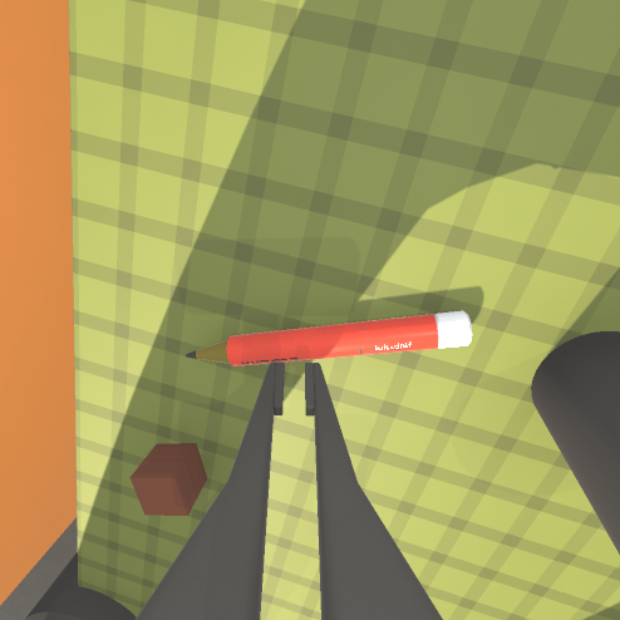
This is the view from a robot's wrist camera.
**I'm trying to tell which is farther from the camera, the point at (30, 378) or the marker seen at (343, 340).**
The point at (30, 378).

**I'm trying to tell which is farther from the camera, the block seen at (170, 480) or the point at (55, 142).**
The point at (55, 142).

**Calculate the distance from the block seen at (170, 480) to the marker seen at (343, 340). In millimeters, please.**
Approximately 106 mm.

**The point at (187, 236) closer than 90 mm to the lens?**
No.

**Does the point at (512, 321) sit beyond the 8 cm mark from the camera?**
Yes.

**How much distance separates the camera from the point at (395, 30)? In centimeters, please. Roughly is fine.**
Approximately 11 cm.

